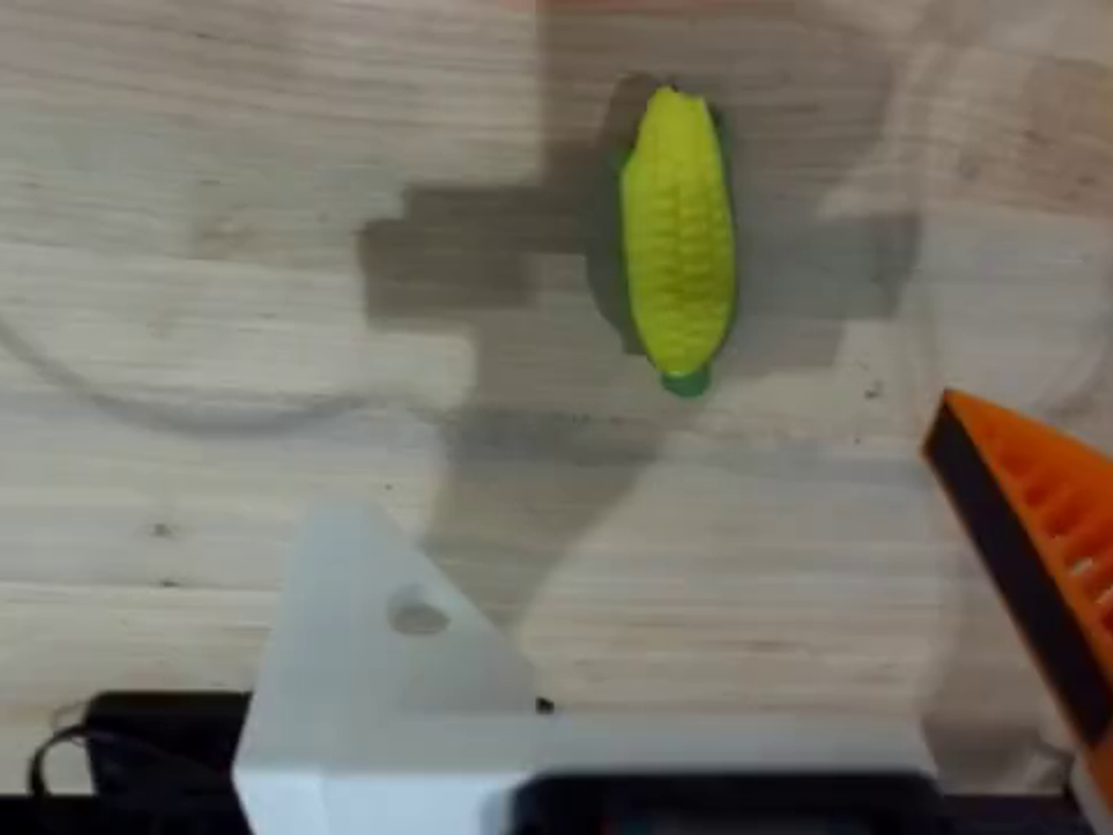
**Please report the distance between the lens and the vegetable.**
23.8 centimetres

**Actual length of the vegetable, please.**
9.1 centimetres

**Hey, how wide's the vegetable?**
3.2 centimetres

